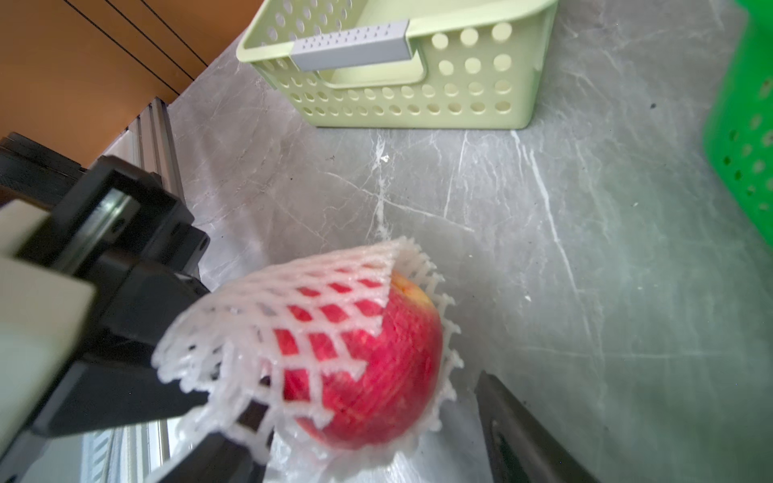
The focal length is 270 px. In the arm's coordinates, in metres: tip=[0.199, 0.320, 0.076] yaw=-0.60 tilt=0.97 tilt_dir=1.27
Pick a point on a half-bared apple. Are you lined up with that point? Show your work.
Half-bared apple: pixel (389, 360)
Where the gripper would land if lowered vertically: (380, 390)
Error right in the image: about 0.012 m
Error up in the image: about 0.008 m
Image right, in the arm's axes = (cos(yaw), sin(yaw)) = (cos(-0.60), sin(-0.60)) = (0.825, -0.565)
Image up, in the arm's axes = (-sin(yaw), cos(yaw)) = (0.565, 0.825)
Move = error right * image right + error up * image up = 0.012 * (0.825, -0.565) + 0.008 * (0.565, 0.825) = (0.014, 0.000) m
Goal = tip + move = (0.199, 0.320) + (0.014, 0.000) = (0.213, 0.320) m
Distance to move = sqrt(0.014^2 + 0.000^2) = 0.014 m
Lined up (within 0.02 m)? 0.014 < 0.02, so yes
